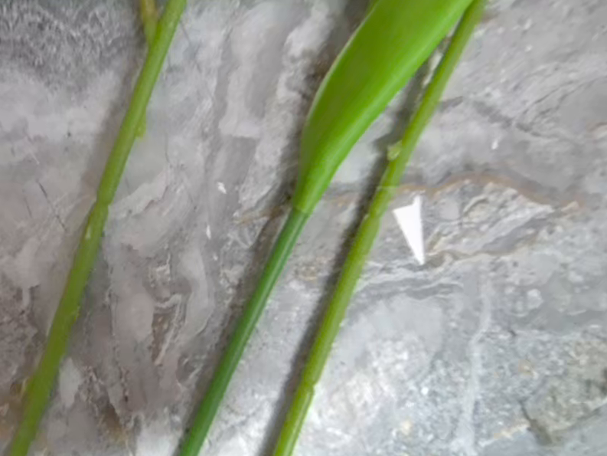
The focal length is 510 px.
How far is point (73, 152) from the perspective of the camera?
127 millimetres

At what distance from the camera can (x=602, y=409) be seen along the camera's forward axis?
20.0cm

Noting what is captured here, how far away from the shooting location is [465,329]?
0.584ft

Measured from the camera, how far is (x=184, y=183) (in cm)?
14.0

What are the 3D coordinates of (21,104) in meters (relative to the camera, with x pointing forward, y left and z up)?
(0.121, 0.073, 0.030)

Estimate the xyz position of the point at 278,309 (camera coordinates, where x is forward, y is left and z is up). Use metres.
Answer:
(0.152, 0.009, -0.022)

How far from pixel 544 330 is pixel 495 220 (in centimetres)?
3.8

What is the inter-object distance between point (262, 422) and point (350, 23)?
0.113m

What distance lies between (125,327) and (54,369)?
21 mm

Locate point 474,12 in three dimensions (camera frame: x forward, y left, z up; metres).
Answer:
(0.169, -0.048, 0.059)

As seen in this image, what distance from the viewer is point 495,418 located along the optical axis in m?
0.183

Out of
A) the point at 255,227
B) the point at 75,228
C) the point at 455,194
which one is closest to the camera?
the point at 75,228

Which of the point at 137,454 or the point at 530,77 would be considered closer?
the point at 137,454

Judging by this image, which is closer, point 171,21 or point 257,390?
point 171,21

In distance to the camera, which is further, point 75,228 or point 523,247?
point 523,247

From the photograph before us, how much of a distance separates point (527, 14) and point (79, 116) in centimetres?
14.4

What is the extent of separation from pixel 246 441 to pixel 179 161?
7.7 cm

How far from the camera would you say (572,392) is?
0.195 metres

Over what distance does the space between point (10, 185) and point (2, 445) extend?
6.4cm

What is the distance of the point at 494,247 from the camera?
182 mm

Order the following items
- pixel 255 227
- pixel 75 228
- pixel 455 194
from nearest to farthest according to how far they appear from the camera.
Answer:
1. pixel 75 228
2. pixel 255 227
3. pixel 455 194

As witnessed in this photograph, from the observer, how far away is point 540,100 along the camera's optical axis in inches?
7.41

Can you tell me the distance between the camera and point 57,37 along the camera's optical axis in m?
0.125
